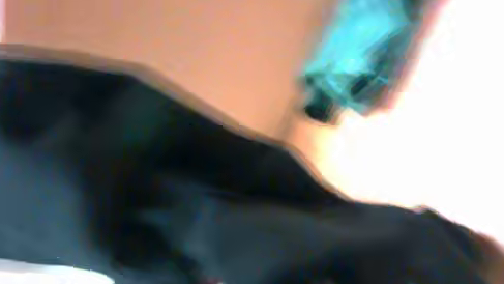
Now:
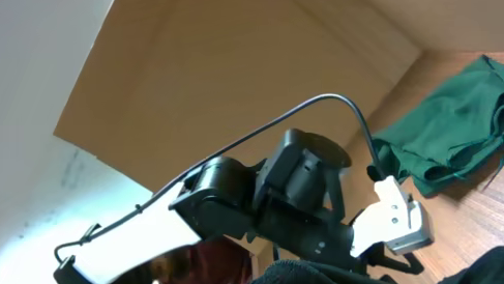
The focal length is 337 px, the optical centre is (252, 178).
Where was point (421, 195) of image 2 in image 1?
[360, 115]
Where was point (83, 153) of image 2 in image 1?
hidden
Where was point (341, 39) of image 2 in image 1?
out of view
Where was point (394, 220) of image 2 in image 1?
moved
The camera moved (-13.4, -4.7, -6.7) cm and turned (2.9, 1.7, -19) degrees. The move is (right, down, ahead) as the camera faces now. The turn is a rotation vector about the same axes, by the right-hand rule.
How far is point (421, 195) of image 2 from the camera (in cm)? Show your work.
In image 1: (360, 115)
Lens distortion: small
Without the rotation = (360, 115) rotated by (-2.9, -1.7, 19) degrees = (360, 169)
Disparity in x = 360 − 421 = -61 px
Pixels from centre = 360 − 252 = 108 px
Depth = (focal length × move right − pixels from centre × move ahead) / disparity = (337 × (-13.4) − 108 × (-6.7)) / (-61) = (-4515.8 − (-723.6)) / (-61) = -3792.2 / (-61) = 62.2 cm
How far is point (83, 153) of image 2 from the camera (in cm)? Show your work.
In image 1: hidden, so can't triangulate
Depth ≈ 228.1 cm
